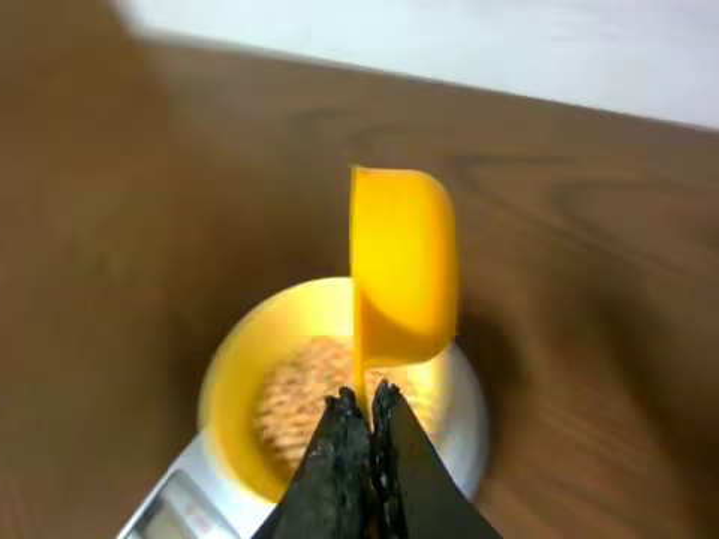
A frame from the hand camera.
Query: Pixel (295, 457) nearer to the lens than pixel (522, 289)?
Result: Yes.
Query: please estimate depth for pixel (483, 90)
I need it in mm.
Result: 476 millimeters.
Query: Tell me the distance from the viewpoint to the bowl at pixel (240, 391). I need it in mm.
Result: 263 millimeters.
